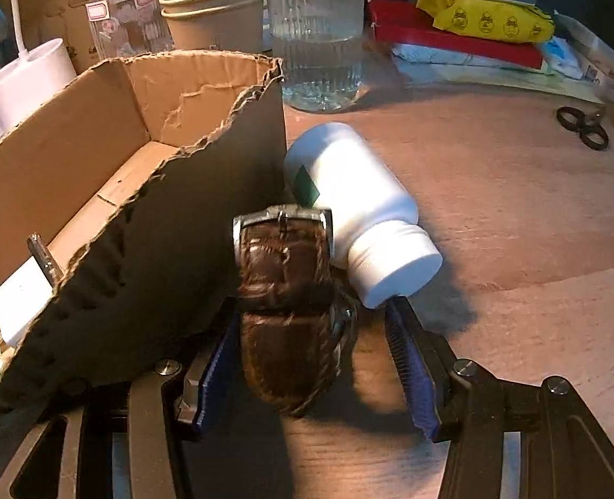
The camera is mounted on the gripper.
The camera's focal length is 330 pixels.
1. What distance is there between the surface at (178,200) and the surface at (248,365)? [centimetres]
4.9 cm
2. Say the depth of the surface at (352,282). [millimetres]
116 mm
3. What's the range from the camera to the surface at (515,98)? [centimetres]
23.1 cm
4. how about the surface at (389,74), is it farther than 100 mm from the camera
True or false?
true
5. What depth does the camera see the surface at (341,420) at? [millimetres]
109 mm
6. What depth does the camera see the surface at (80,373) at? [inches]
2.8 in
